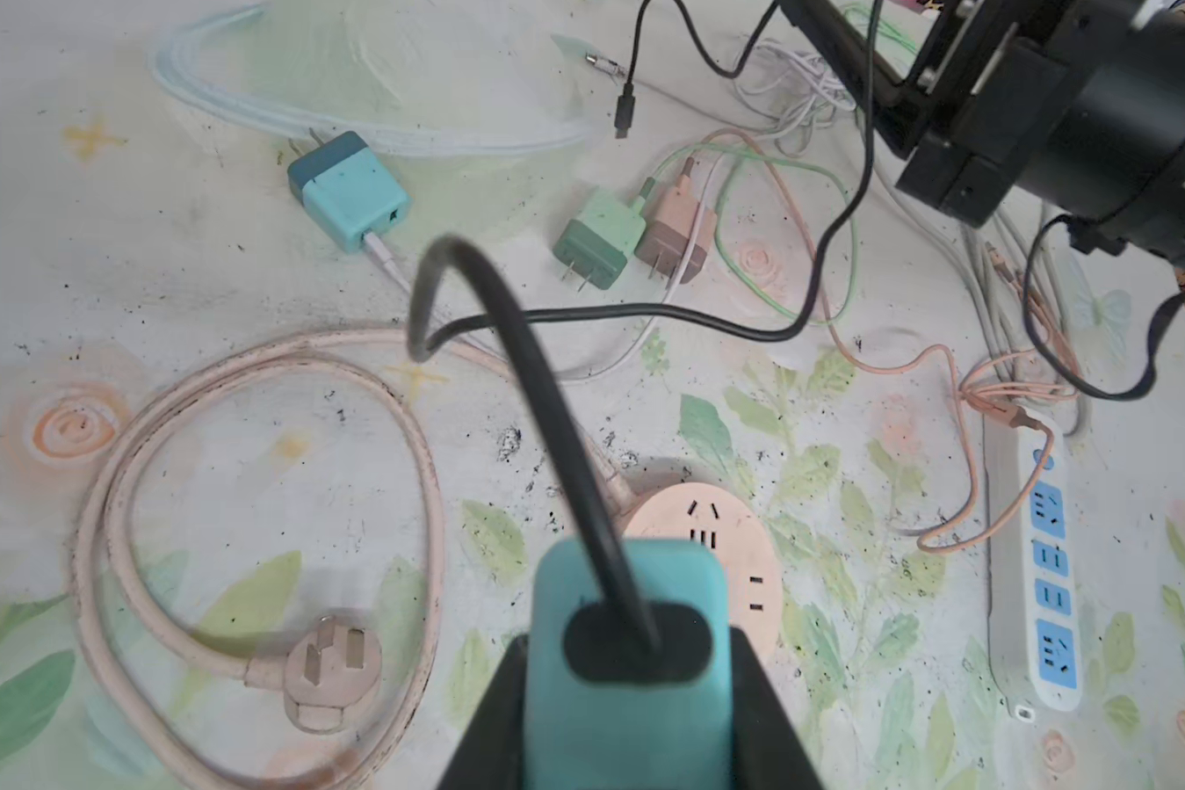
| point-to-point distance the teal adapter at [628, 740]–the green charger at [590, 247] | 30 cm |
| width across the blue charger at [347, 191] | 4 cm |
| the teal adapter z distance from camera | 7 cm |
